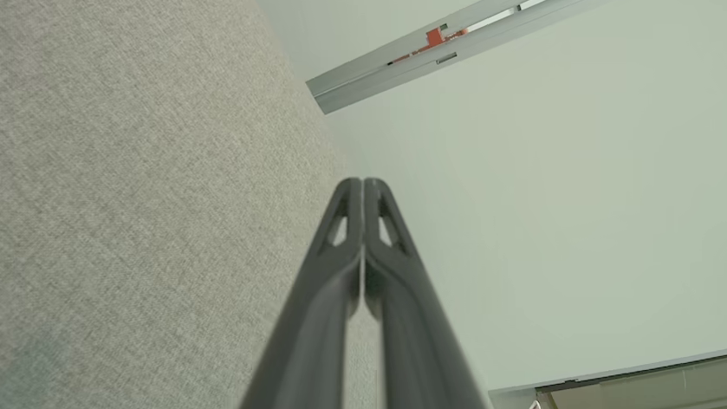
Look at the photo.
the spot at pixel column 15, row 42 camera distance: 15.3 cm.
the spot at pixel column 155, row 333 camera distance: 18.0 cm.
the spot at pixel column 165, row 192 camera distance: 20.2 cm.
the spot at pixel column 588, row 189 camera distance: 80.6 cm.
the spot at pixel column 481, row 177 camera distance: 81.0 cm.
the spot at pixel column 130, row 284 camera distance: 17.5 cm.
